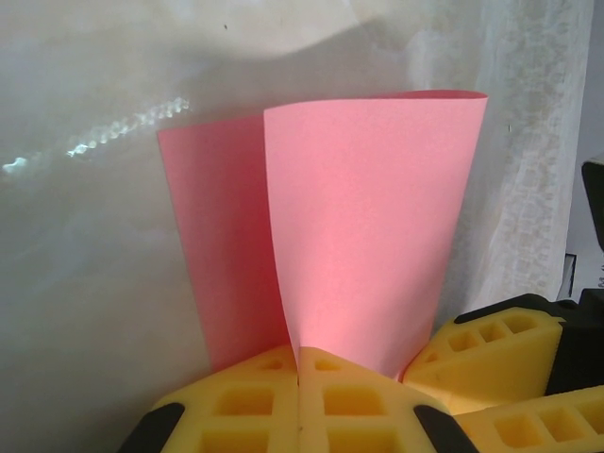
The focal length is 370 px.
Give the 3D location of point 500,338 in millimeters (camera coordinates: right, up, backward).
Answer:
(72, -38, -130)

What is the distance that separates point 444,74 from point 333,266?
93 mm

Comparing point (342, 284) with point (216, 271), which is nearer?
point (216, 271)

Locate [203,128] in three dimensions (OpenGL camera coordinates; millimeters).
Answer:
(-17, 19, -68)

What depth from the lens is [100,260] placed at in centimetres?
5.9

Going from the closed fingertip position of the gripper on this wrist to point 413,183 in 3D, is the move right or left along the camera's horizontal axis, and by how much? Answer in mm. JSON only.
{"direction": "right", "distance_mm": 35}

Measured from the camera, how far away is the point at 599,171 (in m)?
0.113

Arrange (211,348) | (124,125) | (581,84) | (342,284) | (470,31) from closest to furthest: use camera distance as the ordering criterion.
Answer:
(124,125) → (211,348) → (342,284) → (470,31) → (581,84)

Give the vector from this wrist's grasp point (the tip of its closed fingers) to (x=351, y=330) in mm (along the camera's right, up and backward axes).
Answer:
(16, 4, -16)

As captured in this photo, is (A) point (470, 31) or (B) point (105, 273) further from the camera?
(A) point (470, 31)

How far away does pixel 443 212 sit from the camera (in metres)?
0.129

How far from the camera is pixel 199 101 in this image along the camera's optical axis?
0.067 m

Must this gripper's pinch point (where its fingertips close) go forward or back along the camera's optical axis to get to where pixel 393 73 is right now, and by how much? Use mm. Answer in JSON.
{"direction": "forward", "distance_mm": 19}

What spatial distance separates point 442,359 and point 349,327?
0.044 meters

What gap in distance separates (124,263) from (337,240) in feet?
0.176

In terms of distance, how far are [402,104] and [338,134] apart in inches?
0.92

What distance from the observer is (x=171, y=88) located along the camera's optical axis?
63 millimetres

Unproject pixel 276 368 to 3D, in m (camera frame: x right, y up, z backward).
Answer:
(-0.004, -0.030, -0.080)

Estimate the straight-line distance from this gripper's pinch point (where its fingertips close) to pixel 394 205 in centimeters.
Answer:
5.3

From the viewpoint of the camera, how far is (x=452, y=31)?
13.9 centimetres

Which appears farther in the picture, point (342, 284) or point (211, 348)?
point (342, 284)

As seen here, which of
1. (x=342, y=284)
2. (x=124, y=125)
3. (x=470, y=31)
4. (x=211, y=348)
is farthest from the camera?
(x=470, y=31)

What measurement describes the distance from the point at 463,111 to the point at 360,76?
3.9 cm

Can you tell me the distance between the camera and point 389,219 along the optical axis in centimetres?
11.0

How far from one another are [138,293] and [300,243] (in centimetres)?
3.8

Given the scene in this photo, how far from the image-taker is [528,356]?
0.121m

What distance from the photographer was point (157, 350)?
0.069 meters
